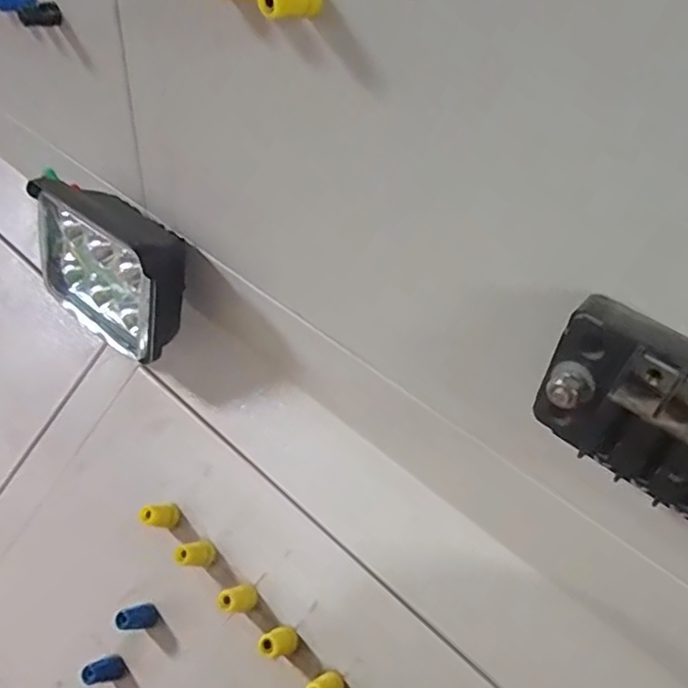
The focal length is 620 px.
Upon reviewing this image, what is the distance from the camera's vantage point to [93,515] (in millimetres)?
385

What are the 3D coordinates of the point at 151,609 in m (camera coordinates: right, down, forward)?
(-0.106, 0.146, 0.342)

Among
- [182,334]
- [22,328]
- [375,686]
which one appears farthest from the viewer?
[22,328]

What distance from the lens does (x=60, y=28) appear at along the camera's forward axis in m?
0.359

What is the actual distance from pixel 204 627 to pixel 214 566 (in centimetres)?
3.1

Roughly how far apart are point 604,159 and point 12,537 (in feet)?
1.399

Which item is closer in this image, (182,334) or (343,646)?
(343,646)

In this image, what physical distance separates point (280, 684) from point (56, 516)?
0.618 ft

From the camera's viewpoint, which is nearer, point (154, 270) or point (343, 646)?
point (343, 646)

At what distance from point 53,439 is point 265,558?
0.183m

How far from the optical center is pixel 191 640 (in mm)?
329

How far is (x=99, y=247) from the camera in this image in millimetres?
356

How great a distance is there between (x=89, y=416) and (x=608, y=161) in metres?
0.348

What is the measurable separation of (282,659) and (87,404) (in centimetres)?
20.9

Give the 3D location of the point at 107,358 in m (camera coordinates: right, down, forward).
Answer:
(-0.157, 0.010, 0.411)

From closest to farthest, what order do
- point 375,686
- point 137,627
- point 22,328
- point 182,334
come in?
point 375,686, point 137,627, point 182,334, point 22,328

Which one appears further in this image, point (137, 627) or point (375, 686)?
point (137, 627)

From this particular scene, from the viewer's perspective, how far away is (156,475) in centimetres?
37.1

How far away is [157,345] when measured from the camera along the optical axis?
1.157 ft

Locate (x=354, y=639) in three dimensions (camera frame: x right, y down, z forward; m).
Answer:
(0.005, 0.142, 0.298)

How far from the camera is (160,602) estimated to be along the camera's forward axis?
34.3 cm

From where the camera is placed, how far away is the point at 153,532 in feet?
1.169

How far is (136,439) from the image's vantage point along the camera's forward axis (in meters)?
0.383
